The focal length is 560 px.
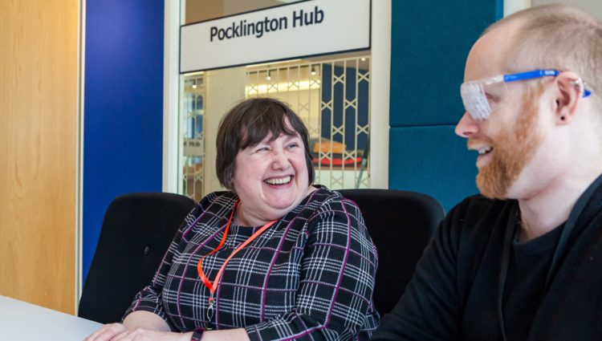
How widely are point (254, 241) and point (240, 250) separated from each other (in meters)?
0.05

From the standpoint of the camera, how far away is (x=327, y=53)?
264 cm

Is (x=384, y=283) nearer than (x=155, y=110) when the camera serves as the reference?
Yes

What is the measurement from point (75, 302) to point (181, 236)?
2383mm

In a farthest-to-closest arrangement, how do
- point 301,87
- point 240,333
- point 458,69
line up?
point 301,87 → point 458,69 → point 240,333

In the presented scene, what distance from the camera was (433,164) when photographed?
224cm

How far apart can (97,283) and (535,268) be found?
4.73 ft

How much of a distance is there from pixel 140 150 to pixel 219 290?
7.16 feet

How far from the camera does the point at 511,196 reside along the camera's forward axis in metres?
0.98

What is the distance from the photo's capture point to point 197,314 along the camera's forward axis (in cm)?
154

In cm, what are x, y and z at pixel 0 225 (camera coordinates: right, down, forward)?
(-185, 34, 346)

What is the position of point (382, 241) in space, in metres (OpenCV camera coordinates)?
(0.23, 0.20, 1.57)

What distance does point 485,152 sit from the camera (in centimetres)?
103

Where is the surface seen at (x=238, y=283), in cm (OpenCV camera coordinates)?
(-17, 30, 150)

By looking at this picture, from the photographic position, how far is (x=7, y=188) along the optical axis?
3492 millimetres

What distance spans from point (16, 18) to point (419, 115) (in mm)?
2696

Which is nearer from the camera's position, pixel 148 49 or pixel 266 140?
pixel 266 140

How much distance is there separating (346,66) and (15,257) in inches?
94.9

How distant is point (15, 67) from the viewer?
3.53m

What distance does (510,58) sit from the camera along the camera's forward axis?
3.16 feet

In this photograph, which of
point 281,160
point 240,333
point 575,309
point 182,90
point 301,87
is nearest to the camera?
point 575,309

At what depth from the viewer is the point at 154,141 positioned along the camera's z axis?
3455 mm

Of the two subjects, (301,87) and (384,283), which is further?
(301,87)
